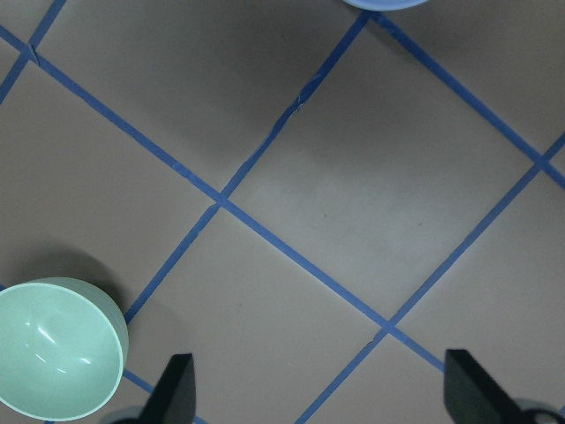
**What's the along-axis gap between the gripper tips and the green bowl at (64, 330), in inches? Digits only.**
11.1

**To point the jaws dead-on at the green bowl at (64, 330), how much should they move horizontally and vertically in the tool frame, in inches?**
10.2 to the left and 4.1 down

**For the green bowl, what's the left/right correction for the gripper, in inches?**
10.2 to the left

